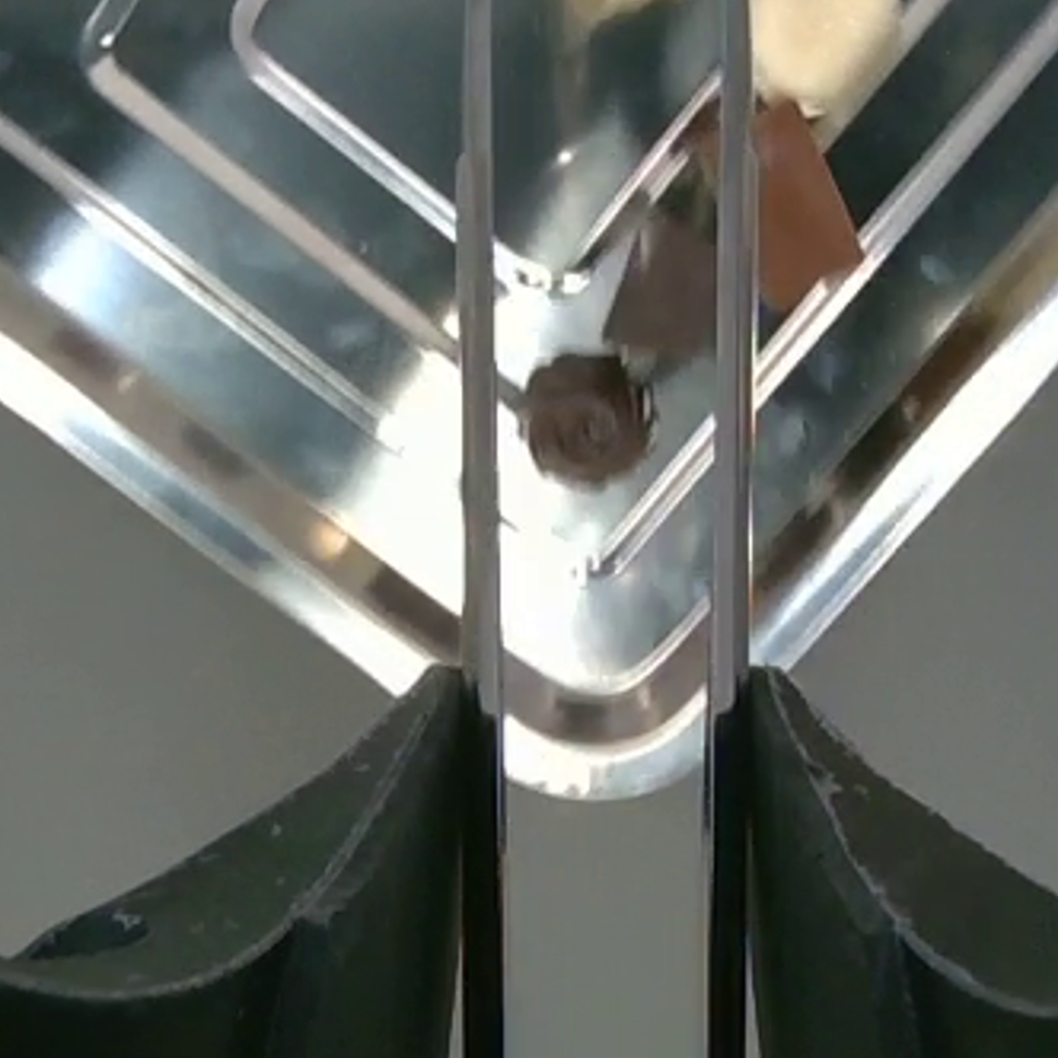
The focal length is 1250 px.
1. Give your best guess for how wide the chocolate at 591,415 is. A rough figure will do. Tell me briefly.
Around 0.03 metres across.
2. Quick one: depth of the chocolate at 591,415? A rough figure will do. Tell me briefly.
That's 0.25 metres.
